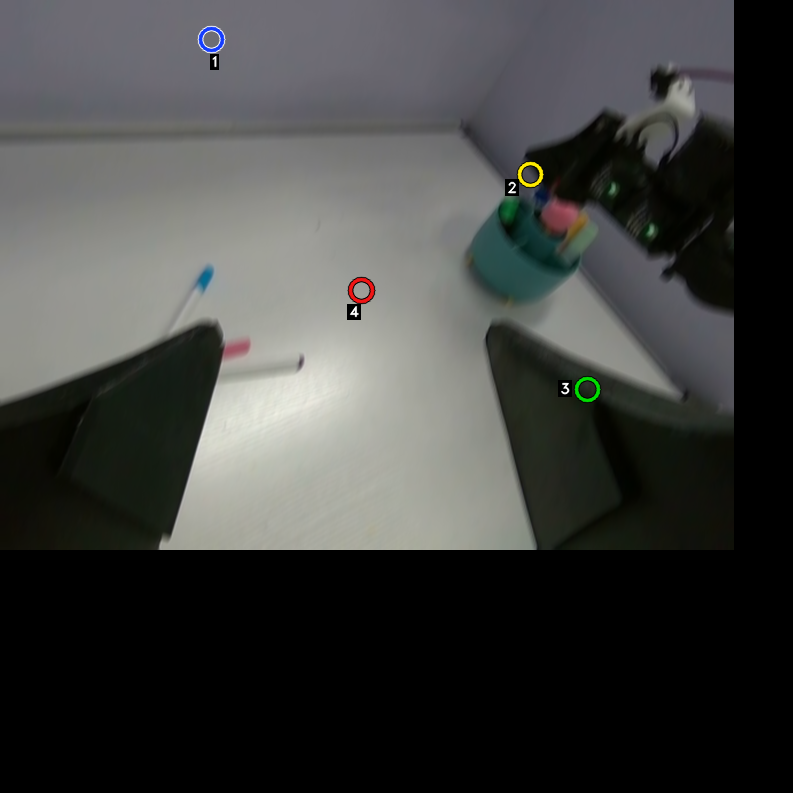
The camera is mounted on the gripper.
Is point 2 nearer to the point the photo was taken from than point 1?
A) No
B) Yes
A
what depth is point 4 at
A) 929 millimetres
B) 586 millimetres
B
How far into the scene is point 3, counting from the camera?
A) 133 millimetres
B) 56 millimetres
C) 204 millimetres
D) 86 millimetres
D
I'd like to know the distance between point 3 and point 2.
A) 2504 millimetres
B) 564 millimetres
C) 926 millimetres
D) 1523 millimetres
C
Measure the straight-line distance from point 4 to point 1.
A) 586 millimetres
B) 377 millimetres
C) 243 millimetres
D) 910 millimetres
B
